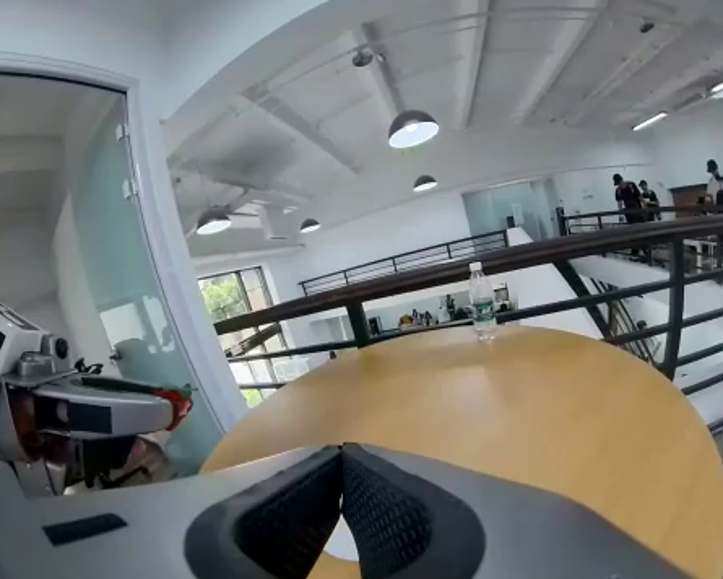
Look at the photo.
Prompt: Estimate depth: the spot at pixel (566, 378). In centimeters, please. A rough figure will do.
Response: 41 cm.

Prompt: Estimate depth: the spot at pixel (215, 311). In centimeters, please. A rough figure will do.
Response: 494 cm.

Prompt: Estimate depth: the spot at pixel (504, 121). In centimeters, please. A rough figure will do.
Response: 472 cm.

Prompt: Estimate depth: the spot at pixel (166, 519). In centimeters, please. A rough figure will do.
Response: 3 cm.

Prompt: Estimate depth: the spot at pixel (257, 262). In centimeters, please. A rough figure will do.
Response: 574 cm.

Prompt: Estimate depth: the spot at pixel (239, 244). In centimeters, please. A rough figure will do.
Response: 490 cm.

